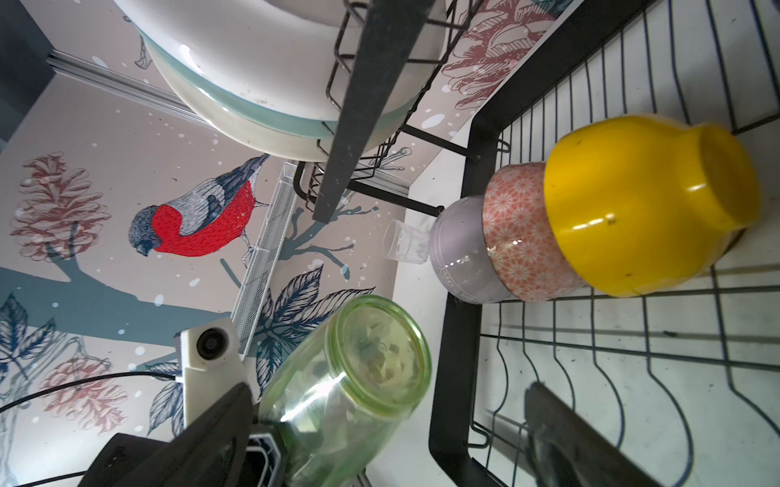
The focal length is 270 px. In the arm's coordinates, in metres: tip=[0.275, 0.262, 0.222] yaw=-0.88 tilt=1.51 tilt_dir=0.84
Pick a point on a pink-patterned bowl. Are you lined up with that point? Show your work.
Pink-patterned bowl: at (534, 271)
Spot straight below the gripper: (745, 471)
Gap right in the image ≈ 0.007 m, after correcting for the viewing angle (in raw pixels, the point is left of the landing spot)
Gap up in the image ≈ 0.101 m
Image right, in the arm's axes = (cos(yaw), sin(yaw)) = (cos(-0.88), sin(-0.88)) = (0.637, -0.771)
Image up, in the arm's axes = (-sin(yaw), cos(yaw)) = (0.771, 0.637)
Move = gap right × image right + gap up × image up = 0.007 × (0.637, -0.771) + 0.101 × (0.771, 0.637) = (0.082, 0.059) m
Goal = tip + move = (0.275, 0.262) + (0.082, 0.059) = (0.357, 0.321) m
Length of the move = √(0.082² + 0.059²) = 0.101 m
Lined up (within 0.02 m)? 0.101 ≥ 0.02, so no
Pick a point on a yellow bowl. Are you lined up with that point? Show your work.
Yellow bowl: at (651, 186)
Spot straight below the gripper: (745, 471)
Gap right in the image ≈ 0.085 m, after correcting for the viewing angle (in raw pixels, the point is left of the landing spot)
Gap up in the image ≈ 0.076 m
Image right, in the arm's axes = (cos(yaw), sin(yaw)) = (cos(-0.88), sin(-0.88)) = (0.637, -0.771)
Image up, in the arm's axes = (-sin(yaw), cos(yaw)) = (0.771, 0.637)
Move = gap right × image right + gap up × image up = 0.085 × (0.637, -0.771) + 0.076 × (0.771, 0.637) = (0.113, -0.017) m
Goal = tip + move = (0.275, 0.262) + (0.113, -0.017) = (0.388, 0.245) m
Length of the move = √(0.113² + (-0.017)²) = 0.114 m
Lined up (within 0.02 m)? 0.114 ≥ 0.02, so no
